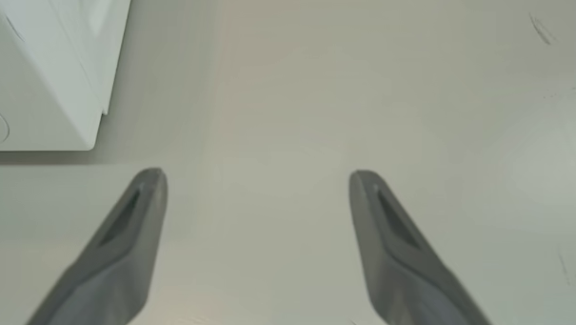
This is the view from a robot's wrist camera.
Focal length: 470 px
Query: What's the range from the camera to the point at (254, 30)? A rough figure will do. Spell it out.
Result: four hundred ninety-nine millimetres
Query: What's the range from the camera to the point at (432, 57)? A rough figure will do. Spell it out.
Result: four hundred ninety-five millimetres
Query: What's the range from the camera to the point at (574, 111)? A rough figure will do. Spell it out.
Result: four hundred seventy-three millimetres
Query: What's the range from the camera to the point at (428, 50)? A rough figure will do. Spell it out.
Result: four hundred ninety-nine millimetres
Query: What's the range from the camera to the point at (405, 156)? A rough figure will do. Spell it out.
Result: four hundred thirty-six millimetres
Query: What's the range from the camera to the point at (121, 172)? A rough figure will do. Spell it out.
Result: four hundred eight millimetres
Query: What's the camera's distance to the point at (333, 252)? A rough figure will do. Spell it out.
Result: three hundred ninety millimetres
Query: Using depth, how far is the point at (254, 30) from the point at (428, 50)? A rough figure will do. Spell it out.
Result: one hundred eighty-three millimetres
